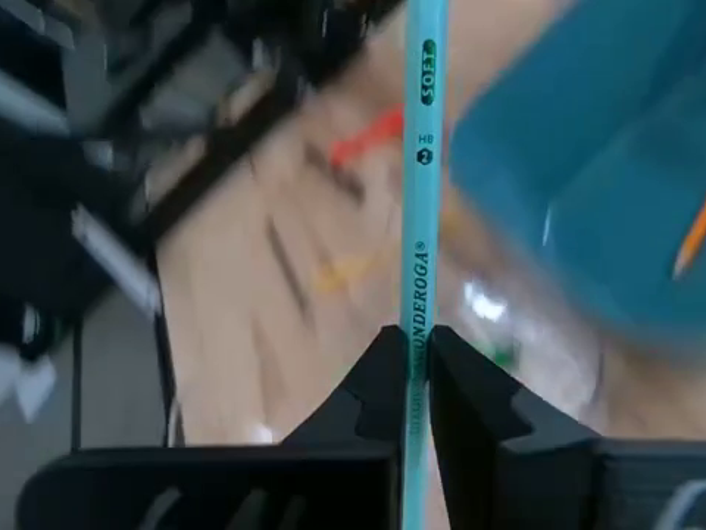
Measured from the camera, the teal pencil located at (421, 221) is 3.7 inches away.
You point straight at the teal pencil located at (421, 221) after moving 0.1 inches left and 1.2 inches up.
